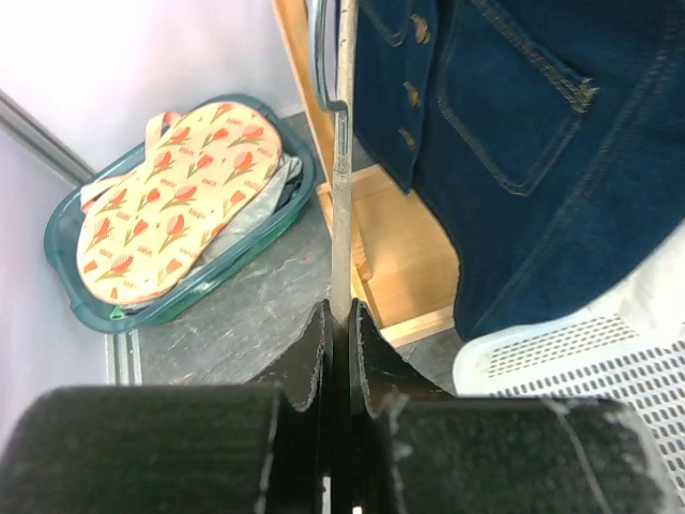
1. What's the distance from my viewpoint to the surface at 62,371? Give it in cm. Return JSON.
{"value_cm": 53.1}
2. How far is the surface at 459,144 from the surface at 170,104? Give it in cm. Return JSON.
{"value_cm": 47.6}
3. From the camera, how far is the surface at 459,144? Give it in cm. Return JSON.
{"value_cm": 38.1}
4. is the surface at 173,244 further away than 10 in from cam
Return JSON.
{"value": true}
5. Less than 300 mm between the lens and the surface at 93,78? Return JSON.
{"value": false}
